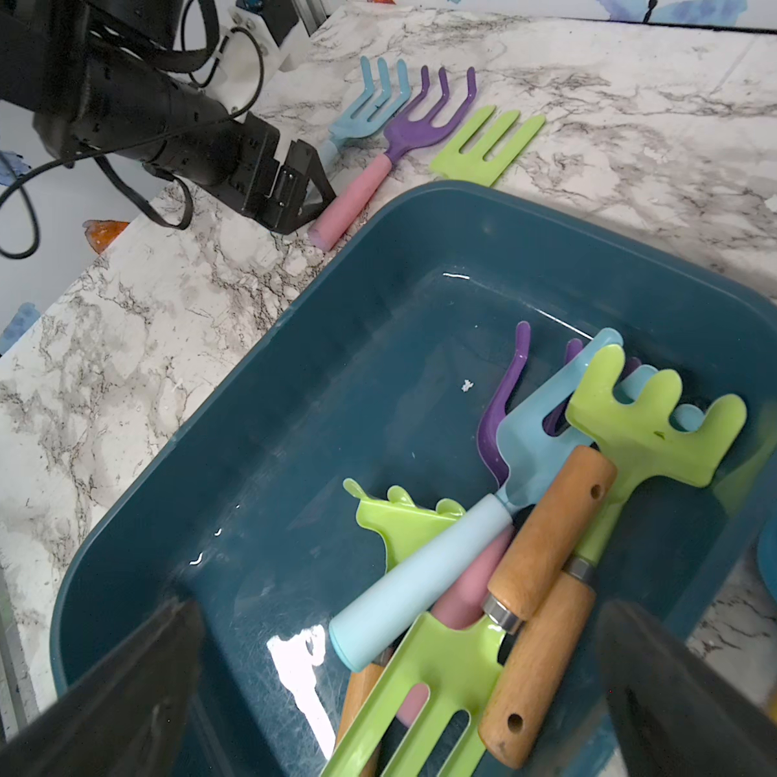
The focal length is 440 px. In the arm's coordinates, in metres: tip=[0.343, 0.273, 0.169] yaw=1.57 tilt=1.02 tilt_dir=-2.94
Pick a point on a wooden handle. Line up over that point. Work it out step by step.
Wooden handle: at (519, 702)
Where the gripper would land: (477, 646)
Gap right in the picture ≈ 0.015 m
Gap up in the picture ≈ -0.020 m
Picture right, in the arm's axes = (cos(yaw), sin(yaw)) = (cos(1.57), sin(1.57)) = (0.001, 1.000)
Picture up, in the arm's axes = (-sin(yaw), cos(yaw)) = (-1.000, 0.001)
Move = gap right × picture right + gap up × picture up = 0.015 × (0.001, 1.000) + (-0.020) × (-1.000, 0.001) = (0.020, 0.015) m
Goal = tip + move = (0.343, 0.273) + (0.020, 0.015) = (0.363, 0.288) m
Distance to move = √(0.020² + 0.015²) = 0.025 m
Lined up before the move (within 0.02 m)? 0.025 ≥ 0.02, so no
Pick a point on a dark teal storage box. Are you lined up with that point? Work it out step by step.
Dark teal storage box: at (342, 400)
Where the gripper would land: (477, 646)
Gap right in the picture ≈ -0.085 m
Gap up in the picture ≈ 0.144 m
Picture right, in the arm's axes = (cos(yaw), sin(yaw)) = (cos(1.57), sin(1.57)) = (0.001, 1.000)
Picture up, in the arm's axes = (-sin(yaw), cos(yaw)) = (-1.000, 0.001)
Move = gap right × picture right + gap up × picture up = -0.085 × (0.001, 1.000) + 0.144 × (-1.000, 0.001) = (-0.144, -0.085) m
Goal = tip + move = (0.343, 0.273) + (-0.144, -0.085) = (0.199, 0.188) m
Distance to move = √((-0.144)² + (-0.085)²) = 0.167 m
Lined up (within 0.02 m)? 0.167 ≥ 0.02, so no
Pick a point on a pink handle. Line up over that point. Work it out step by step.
Pink handle: at (351, 201)
Where the gripper would land: (477, 646)
Gap right in the picture ≈ -0.081 m
Gap up in the picture ≈ 0.324 m
Picture right, in the arm's axes = (cos(yaw), sin(yaw)) = (cos(1.57), sin(1.57)) = (0.001, 1.000)
Picture up, in the arm's axes = (-sin(yaw), cos(yaw)) = (-1.000, 0.001)
Move = gap right × picture right + gap up × picture up = -0.081 × (0.001, 1.000) + 0.324 × (-1.000, 0.001) = (-0.324, -0.081) m
Goal = tip + move = (0.343, 0.273) + (-0.324, -0.081) = (0.019, 0.192) m
Distance to move = √((-0.324)² + (-0.081)²) = 0.334 m
Lined up before the move (within 0.02 m)? 0.334 ≥ 0.02, so no
